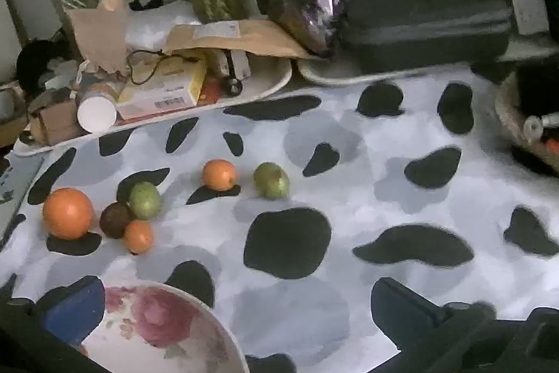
The width of the green fruit at x=144, y=200 is 3.2 cm.
The distance separating the green fruit at x=144, y=200 and the floral plate at x=190, y=342 is roughly 15.6 cm.
The green fruit at x=144, y=200 appears at a camera distance of 37.3 cm.
Depth-wise, of the floral plate and the dark fruit at x=115, y=219, the nearer is the floral plate.
